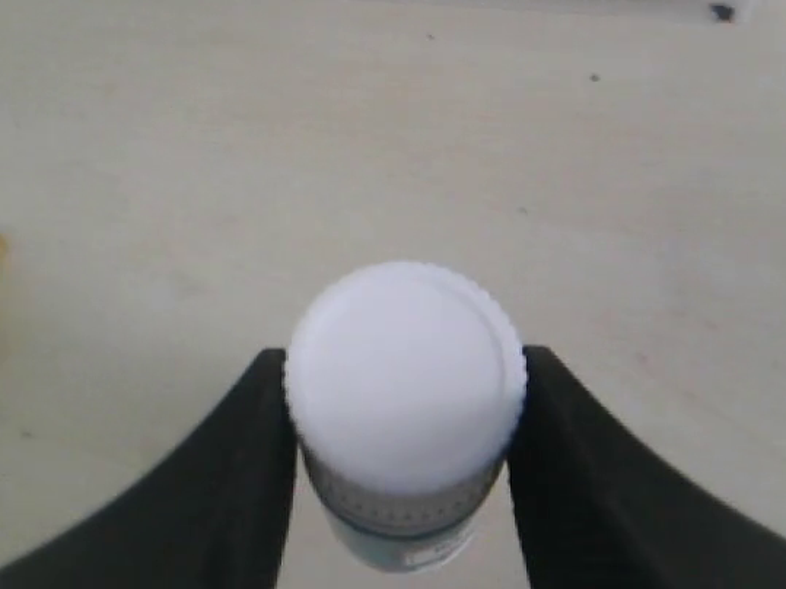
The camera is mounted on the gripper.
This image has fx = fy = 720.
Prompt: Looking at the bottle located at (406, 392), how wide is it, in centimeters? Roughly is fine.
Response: 3 cm

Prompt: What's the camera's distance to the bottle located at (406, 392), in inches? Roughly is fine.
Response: 4 in

